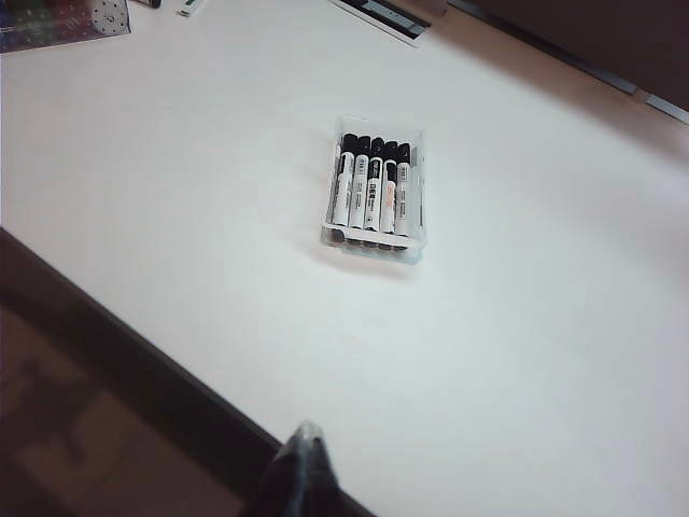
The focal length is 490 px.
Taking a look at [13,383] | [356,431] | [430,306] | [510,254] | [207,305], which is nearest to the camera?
[356,431]

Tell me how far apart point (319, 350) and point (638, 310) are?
0.33 meters

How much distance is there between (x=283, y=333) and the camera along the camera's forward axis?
1.351 ft

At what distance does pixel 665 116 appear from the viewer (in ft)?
2.32

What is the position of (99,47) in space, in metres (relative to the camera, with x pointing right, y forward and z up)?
(-0.297, 0.582, 0.247)

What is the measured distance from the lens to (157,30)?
0.62m

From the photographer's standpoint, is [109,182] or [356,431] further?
[109,182]

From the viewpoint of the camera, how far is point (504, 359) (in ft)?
1.42

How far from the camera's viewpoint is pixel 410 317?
44.2 cm

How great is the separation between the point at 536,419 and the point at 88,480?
852mm

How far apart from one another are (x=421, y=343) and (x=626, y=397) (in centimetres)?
18.6

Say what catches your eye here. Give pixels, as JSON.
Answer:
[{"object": "ribbed clear packaging box", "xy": [419, 194]}]

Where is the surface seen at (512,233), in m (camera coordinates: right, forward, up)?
(0.173, 0.524, 0.025)

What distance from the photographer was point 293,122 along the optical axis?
0.57 meters

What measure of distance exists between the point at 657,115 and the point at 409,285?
51.0cm

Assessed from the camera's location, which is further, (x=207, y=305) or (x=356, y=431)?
(x=207, y=305)

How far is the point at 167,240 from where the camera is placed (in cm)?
44.5

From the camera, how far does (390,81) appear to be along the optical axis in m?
0.65
